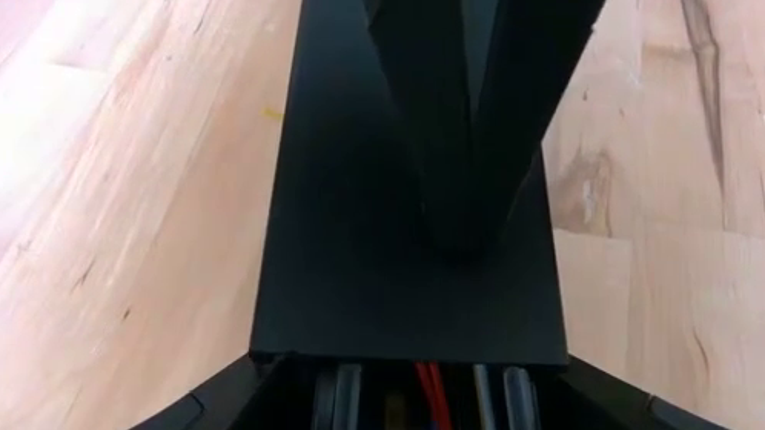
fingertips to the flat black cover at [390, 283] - 0.027 meters.
